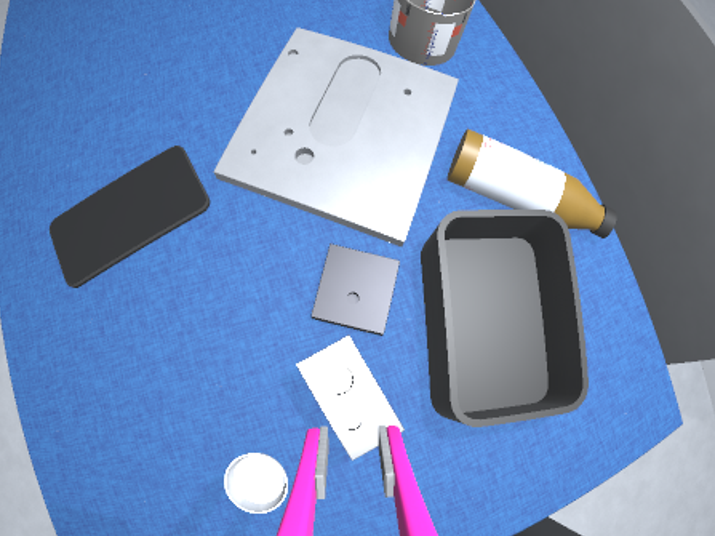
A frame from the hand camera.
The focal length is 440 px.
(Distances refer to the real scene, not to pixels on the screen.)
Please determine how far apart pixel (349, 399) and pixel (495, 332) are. 148 mm
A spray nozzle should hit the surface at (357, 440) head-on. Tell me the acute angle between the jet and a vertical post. 0 degrees
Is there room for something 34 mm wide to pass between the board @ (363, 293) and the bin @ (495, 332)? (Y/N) N
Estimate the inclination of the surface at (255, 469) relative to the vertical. 90 degrees
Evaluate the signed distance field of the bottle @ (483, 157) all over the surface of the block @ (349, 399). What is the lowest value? 164 mm
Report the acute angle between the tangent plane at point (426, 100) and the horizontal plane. 0 degrees
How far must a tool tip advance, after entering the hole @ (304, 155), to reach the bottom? 12 mm
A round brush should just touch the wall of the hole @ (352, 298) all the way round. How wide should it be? 10 mm
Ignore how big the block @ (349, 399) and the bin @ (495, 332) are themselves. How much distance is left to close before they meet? 35 mm
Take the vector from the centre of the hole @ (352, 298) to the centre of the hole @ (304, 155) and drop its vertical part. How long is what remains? 133 mm
